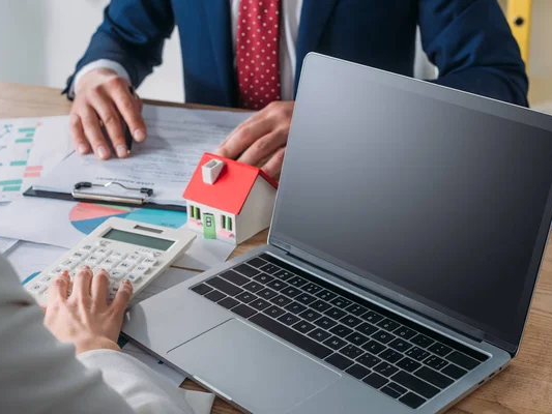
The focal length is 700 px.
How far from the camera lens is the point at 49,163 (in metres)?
1.19

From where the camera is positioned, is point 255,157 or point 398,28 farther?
point 398,28

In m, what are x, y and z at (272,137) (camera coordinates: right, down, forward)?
(-0.01, -0.12, 1.15)

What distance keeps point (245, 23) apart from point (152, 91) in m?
1.59

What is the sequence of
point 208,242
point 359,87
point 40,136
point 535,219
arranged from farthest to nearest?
1. point 40,136
2. point 208,242
3. point 359,87
4. point 535,219

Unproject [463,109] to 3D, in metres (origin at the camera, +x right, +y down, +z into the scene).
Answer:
(0.19, -0.10, 0.73)

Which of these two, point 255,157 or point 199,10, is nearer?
point 255,157

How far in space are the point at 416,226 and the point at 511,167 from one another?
0.13 metres

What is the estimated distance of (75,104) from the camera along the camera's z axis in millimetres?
1329

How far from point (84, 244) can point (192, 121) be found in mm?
478

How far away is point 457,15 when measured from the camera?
136cm

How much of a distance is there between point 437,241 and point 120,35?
105cm

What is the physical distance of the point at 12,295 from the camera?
1.52ft

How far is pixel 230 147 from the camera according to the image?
44.8 inches

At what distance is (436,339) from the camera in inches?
29.3

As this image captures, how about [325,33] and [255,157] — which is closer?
[255,157]

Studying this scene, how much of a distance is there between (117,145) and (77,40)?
195 cm

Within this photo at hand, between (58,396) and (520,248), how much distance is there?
0.46 m

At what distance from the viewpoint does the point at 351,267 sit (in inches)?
32.9

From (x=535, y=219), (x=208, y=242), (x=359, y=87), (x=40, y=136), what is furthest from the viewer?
(x=40, y=136)

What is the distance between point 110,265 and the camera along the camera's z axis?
34.5 inches

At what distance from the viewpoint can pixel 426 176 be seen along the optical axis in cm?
77

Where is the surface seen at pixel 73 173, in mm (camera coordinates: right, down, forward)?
(-334, -55, 1147)
